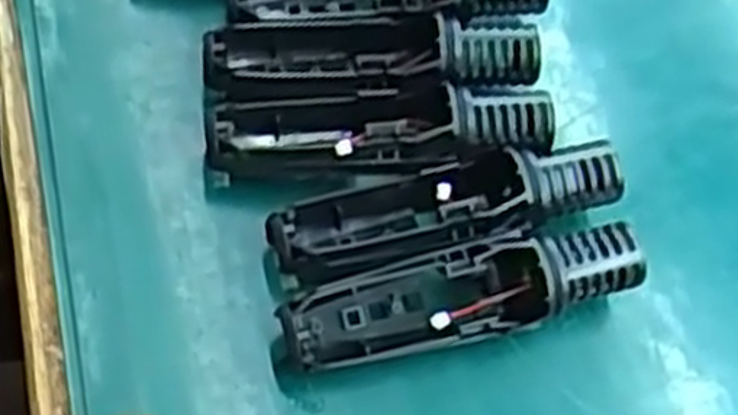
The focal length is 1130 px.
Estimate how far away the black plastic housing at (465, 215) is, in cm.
39.2
